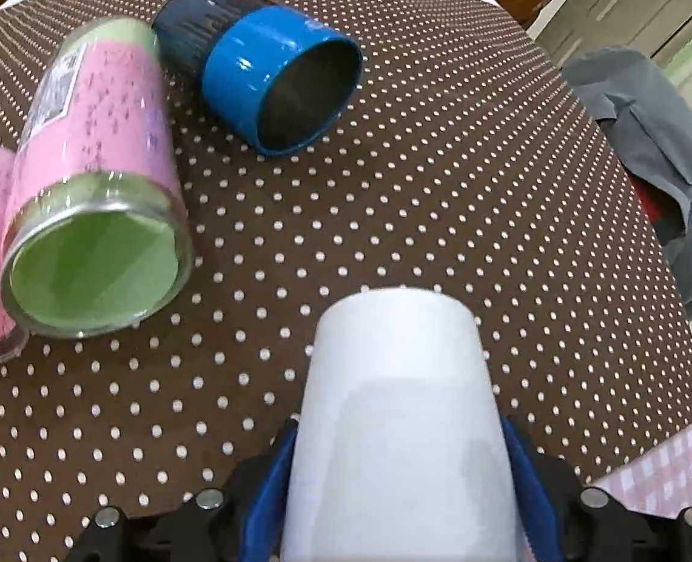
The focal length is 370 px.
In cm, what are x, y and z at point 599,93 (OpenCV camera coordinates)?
(41.1, -34.3, 47.5)

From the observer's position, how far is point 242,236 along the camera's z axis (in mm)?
156

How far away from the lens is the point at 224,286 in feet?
0.473

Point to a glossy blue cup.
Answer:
[281, 82]

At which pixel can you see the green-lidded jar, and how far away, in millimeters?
(93, 190), 79 millimeters

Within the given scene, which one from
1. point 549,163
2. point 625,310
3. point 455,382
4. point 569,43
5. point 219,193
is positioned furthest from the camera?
point 569,43

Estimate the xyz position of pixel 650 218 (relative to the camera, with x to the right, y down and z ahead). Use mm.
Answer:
(453, -115, 425)

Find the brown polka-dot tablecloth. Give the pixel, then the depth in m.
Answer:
(456, 179), 0.204 m

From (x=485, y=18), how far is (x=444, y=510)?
1.780 feet

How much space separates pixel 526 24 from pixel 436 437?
90.5 centimetres

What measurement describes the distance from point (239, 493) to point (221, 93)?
15.2 centimetres

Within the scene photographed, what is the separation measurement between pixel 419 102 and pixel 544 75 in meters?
0.227

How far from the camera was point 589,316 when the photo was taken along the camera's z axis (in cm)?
18.7

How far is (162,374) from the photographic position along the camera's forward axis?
4.83 inches

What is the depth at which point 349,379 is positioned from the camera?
0.093 metres

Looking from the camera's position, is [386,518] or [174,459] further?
[174,459]

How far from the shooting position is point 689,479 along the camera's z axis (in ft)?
0.496

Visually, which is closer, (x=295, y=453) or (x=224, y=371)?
(x=295, y=453)

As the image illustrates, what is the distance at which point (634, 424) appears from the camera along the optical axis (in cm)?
15.9

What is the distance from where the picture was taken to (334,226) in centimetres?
16.9

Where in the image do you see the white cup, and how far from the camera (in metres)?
[401,470], 0.073 metres
